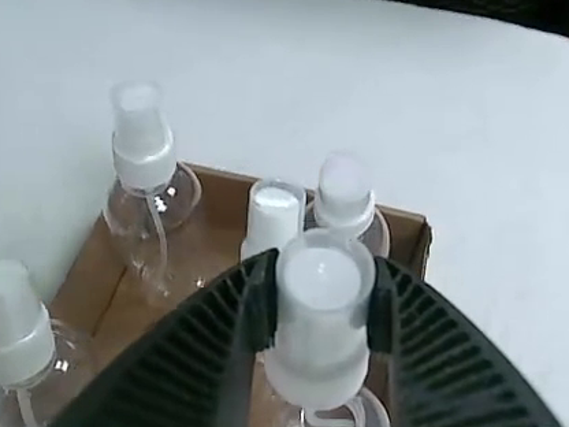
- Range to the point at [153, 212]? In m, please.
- 0.268m
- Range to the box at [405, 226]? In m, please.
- 0.323m
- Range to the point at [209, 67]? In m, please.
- 0.451m
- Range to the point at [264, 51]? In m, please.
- 0.461m
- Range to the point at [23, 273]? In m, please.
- 0.196m
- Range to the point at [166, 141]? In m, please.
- 0.239m
